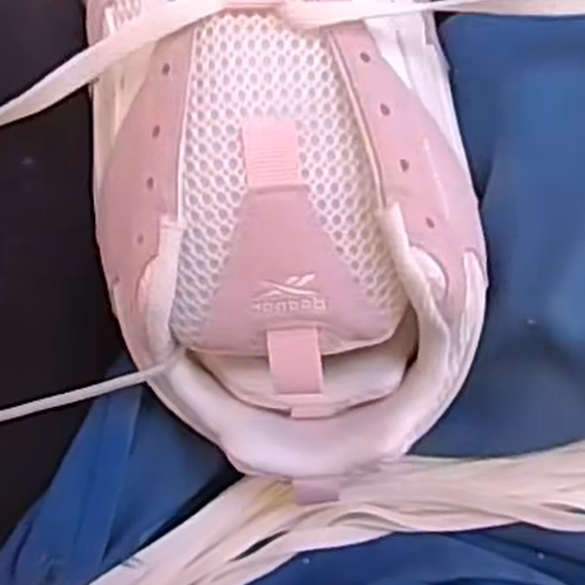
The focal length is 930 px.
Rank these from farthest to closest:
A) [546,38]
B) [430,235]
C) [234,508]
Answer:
[234,508]
[546,38]
[430,235]

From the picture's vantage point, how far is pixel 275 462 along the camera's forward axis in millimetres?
305

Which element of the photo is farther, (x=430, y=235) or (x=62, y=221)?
(x=62, y=221)

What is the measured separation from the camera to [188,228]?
27.0cm

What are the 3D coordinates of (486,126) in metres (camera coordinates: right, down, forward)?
(0.065, -0.055, 0.315)

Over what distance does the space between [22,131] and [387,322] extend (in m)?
0.129

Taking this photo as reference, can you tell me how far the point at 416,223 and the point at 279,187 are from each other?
0.133 ft

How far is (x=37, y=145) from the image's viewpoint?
29.6 cm

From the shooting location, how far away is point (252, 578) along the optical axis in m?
0.344

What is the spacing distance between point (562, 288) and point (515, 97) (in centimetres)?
6.6

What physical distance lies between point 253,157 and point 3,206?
0.087m

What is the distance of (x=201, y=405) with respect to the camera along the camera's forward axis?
30.9 centimetres

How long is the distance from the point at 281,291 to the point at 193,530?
114mm

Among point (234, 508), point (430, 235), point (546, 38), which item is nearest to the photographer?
point (430, 235)

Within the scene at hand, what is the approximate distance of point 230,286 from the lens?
275mm

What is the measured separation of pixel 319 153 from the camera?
0.271m

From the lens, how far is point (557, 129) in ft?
1.006

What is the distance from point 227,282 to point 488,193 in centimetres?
10.2

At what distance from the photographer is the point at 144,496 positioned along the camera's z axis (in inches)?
12.98

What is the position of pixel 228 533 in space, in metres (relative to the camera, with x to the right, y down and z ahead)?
(-0.024, 0.090, 0.342)

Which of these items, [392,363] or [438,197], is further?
[392,363]

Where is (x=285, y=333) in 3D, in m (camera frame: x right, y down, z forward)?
(-0.002, 0.013, 0.280)

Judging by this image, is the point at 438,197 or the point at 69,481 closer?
the point at 438,197
